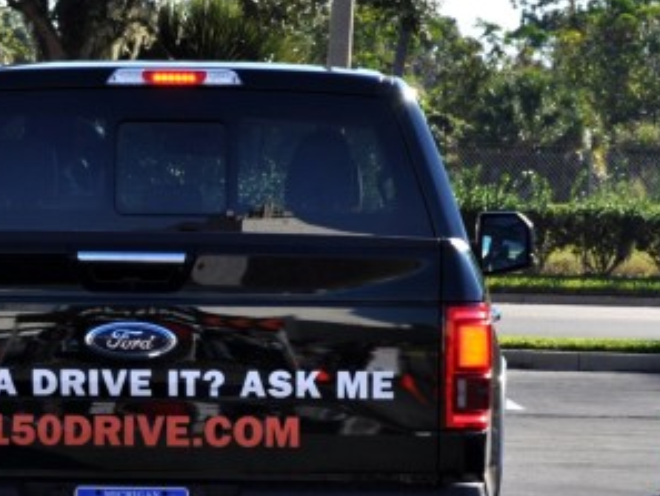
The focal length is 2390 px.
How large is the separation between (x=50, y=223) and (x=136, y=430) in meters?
1.39

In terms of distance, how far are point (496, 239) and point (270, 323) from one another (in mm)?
2396

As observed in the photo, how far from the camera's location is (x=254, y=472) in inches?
267

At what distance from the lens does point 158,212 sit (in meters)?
8.04

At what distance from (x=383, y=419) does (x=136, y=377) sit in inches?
28.0

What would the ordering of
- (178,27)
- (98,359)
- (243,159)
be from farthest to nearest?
(178,27)
(243,159)
(98,359)

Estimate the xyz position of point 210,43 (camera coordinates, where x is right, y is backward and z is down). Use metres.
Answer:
(-1.70, -33.81, -2.89)

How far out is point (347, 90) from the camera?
26.3 feet

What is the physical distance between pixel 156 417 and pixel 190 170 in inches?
58.5

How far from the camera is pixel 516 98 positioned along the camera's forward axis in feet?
195

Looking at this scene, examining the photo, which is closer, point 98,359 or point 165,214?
point 98,359

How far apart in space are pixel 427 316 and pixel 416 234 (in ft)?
3.93

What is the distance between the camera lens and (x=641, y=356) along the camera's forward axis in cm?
2182

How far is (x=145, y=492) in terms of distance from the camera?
6779 mm

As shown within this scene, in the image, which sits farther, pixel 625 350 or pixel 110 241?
pixel 625 350

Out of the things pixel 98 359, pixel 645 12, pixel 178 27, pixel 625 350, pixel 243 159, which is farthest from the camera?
pixel 645 12

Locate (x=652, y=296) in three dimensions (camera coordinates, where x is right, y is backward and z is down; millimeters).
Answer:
(4188, -31389, 642)

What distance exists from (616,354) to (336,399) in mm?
15298

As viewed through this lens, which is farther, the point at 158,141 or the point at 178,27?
the point at 178,27

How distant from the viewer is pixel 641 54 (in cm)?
8026

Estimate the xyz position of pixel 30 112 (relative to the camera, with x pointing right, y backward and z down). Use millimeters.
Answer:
(-1022, -8117, -463)

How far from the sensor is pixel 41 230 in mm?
7563

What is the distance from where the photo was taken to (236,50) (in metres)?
33.7
